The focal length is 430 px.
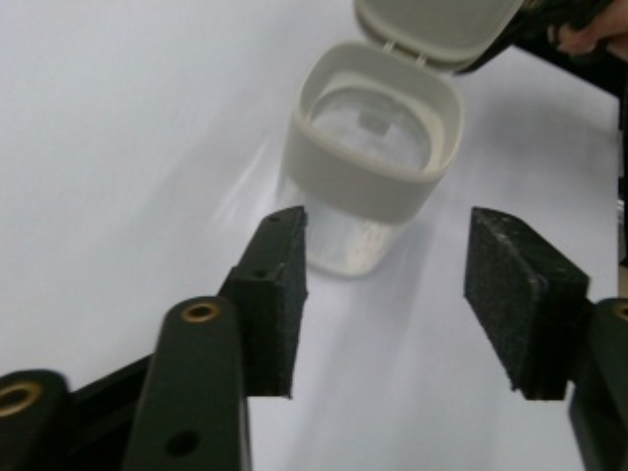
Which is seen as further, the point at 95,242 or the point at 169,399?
the point at 95,242

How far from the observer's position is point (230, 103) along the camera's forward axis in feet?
1.008

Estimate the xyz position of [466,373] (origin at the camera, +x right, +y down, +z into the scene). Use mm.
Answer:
(88, 80, 240)

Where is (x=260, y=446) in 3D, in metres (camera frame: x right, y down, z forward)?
(-0.025, 0.100, 0.204)

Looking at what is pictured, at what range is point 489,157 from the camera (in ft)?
1.076

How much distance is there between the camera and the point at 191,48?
327mm

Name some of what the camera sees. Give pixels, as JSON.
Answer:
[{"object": "container", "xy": [375, 148]}]

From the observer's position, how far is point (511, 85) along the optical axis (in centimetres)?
37.6

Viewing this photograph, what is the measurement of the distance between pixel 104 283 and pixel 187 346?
0.187m

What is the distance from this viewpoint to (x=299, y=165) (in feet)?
0.603

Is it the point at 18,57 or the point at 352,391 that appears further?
the point at 18,57

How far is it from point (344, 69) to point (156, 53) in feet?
0.580

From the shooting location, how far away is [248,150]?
0.289 metres

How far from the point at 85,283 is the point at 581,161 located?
1.233 ft

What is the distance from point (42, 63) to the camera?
0.294 metres

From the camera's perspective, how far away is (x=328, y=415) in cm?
21.7

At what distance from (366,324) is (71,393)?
0.636 feet

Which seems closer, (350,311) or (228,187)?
(350,311)
